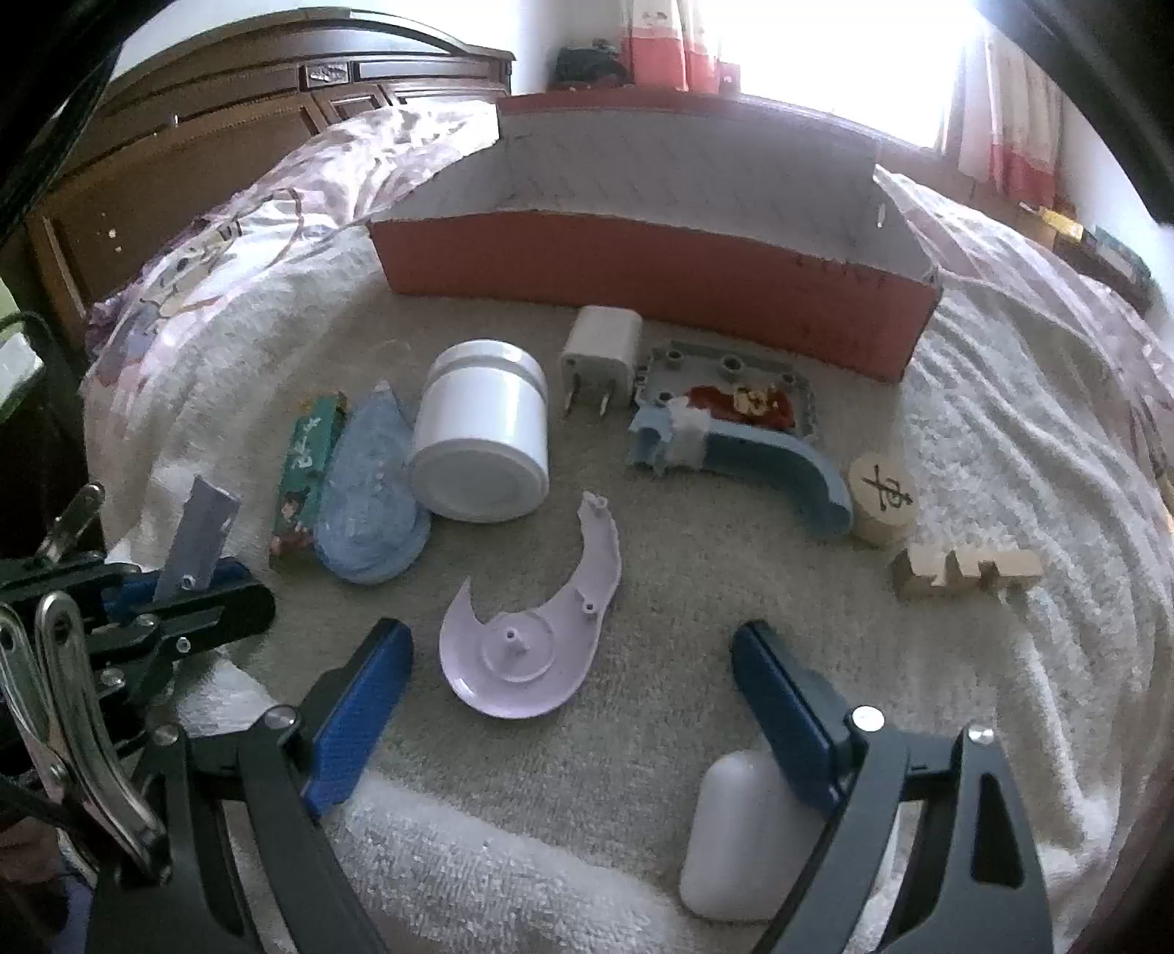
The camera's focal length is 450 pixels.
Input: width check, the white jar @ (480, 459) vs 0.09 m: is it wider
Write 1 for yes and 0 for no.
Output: 0
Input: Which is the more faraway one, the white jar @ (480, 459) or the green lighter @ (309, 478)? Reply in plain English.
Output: Of the white jar @ (480, 459) and the green lighter @ (309, 478), the more distant from the viewpoint is the green lighter.
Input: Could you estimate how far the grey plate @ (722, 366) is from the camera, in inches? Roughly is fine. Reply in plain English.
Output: The range from the camera to the grey plate @ (722, 366) is 6 in.
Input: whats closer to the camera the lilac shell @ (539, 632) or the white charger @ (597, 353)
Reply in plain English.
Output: Of the lilac shell @ (539, 632) and the white charger @ (597, 353), the camera is closer to the lilac shell.
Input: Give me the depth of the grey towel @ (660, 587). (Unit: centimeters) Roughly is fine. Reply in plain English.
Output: Relative to the camera, the grey towel @ (660, 587) sits at a depth of 12 cm.
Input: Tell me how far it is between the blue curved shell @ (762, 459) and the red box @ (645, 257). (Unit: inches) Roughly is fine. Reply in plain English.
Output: The actual distance between the blue curved shell @ (762, 459) and the red box @ (645, 257) is close to 4 in.
